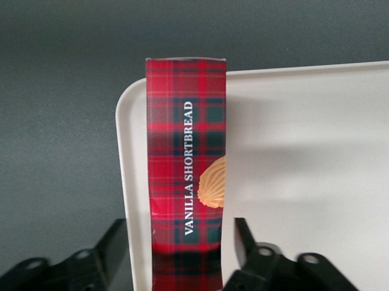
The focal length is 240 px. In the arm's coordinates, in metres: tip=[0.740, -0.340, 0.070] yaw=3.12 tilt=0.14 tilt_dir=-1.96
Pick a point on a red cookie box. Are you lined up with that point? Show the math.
Red cookie box: at (185, 151)
Going straight down, the gripper lands at: (178, 223)
Offset right in the image ≈ 0.006 m
Offset up in the image ≈ 0.051 m
Image right, in the arm's axes = (cos(yaw), sin(yaw)) = (cos(3.12), sin(3.12)) = (-1.000, 0.022)
Image up, in the arm's axes = (-sin(yaw), cos(yaw)) = (-0.022, -1.000)
Move = offset right · image right + offset up · image up = 0.006 · (-1.000, 0.022) + 0.051 · (-0.022, -1.000) = (-0.007, -0.051) m
Goal = tip + move = (0.740, -0.340) + (-0.007, -0.051) = (0.733, -0.391) m
Length of the move = √((-0.007)² + (-0.051)²) = 0.051 m
Lined up (within 0.02 m)? 0.051 ≥ 0.02, so no
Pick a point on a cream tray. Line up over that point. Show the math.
Cream tray: at (304, 151)
Going straight down, the gripper lands at: (178, 223)
Offset right in the image ≈ 0.119 m
Offset up in the image ≈ 0.046 m
Image right, in the arm's axes = (cos(yaw), sin(yaw)) = (cos(3.12), sin(3.12)) = (-1.000, 0.022)
Image up, in the arm's axes = (-sin(yaw), cos(yaw)) = (-0.022, -1.000)
Move = offset right · image right + offset up · image up = 0.119 · (-1.000, 0.022) + 0.046 · (-0.022, -1.000) = (-0.120, -0.043) m
Goal = tip + move = (0.740, -0.340) + (-0.120, -0.043) = (0.620, -0.383) m
Length of the move = √((-0.120)² + (-0.043)²) = 0.127 m
Lined up before moving (within 0.02 m)? 0.127 ≥ 0.02, so no
